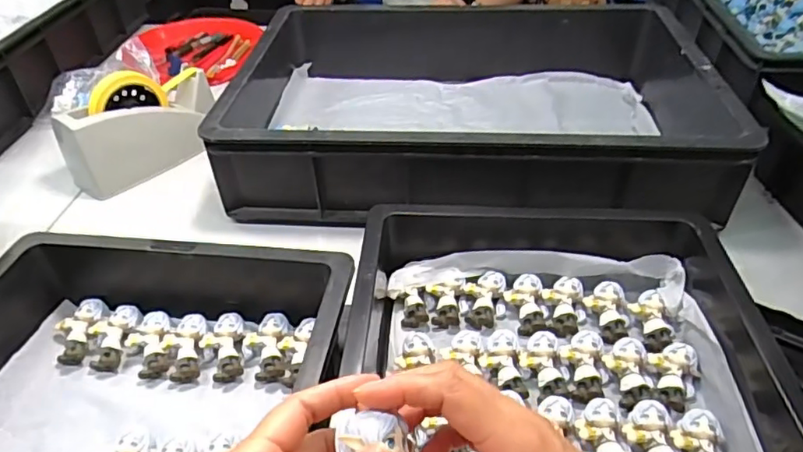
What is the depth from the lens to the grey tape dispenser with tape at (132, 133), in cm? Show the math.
Edges: (63, 158), (210, 87)
Actual span parallel to the image plane ~ 20.7 cm
Span in pixels = sqrt((210 - 63)**2 + (158 - 87)**2) = 163 px
Focal length ~ 550 px
Distance from the camera = focal length * actual span / span in pixels = 550 * 20.7 / 163 = 69.8 cm
